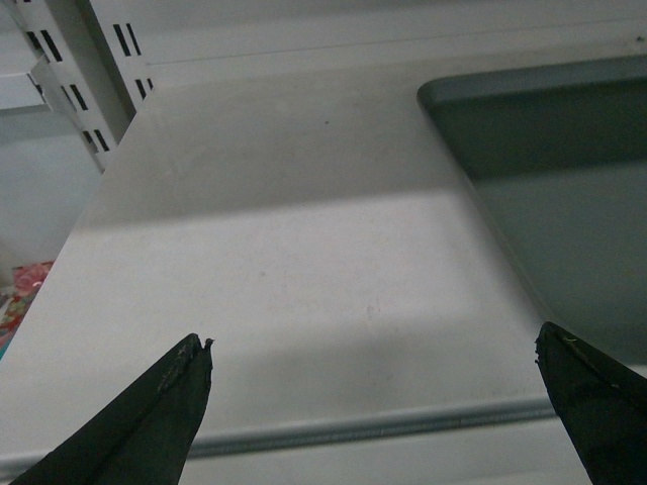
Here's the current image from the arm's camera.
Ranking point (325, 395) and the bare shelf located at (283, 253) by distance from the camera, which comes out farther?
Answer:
I'd go with the bare shelf located at (283, 253).
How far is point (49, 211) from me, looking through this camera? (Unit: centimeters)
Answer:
I'd say 49.4 cm.
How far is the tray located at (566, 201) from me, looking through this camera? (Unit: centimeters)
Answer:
About 24.1 cm from the camera.
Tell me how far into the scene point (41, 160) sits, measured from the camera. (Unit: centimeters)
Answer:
45.0 cm from the camera.
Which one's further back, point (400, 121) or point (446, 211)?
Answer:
Looks like point (400, 121).
